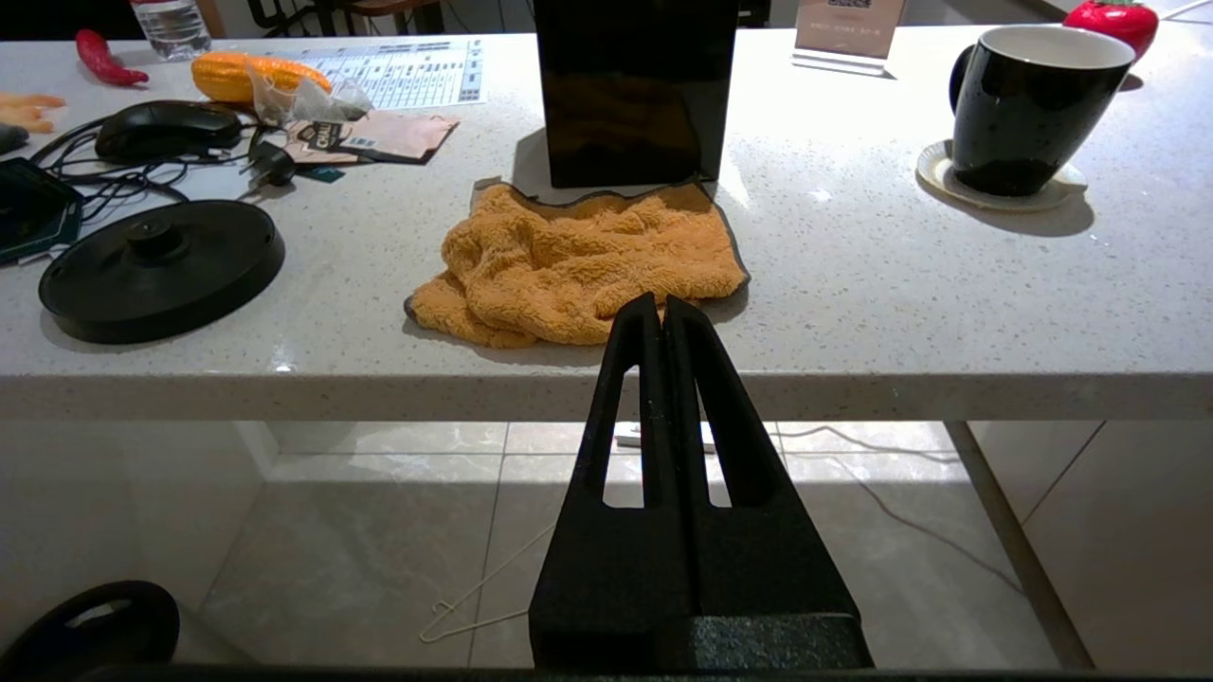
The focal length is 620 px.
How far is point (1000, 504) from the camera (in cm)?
132.0
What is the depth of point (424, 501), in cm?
141.8
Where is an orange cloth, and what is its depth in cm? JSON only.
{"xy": [578, 270], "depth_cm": 35.7}
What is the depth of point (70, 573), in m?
0.995
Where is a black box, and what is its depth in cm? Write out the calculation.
Pixel: (634, 91)
Edge pixels: (543, 94), (728, 94)
Size in the image = 728 − 543 = 185 px
Actual size ≈ 13.2 cm
Depth = focal length × actual size / size in the image = 620 × 13.2 / 185 = 44.2 cm
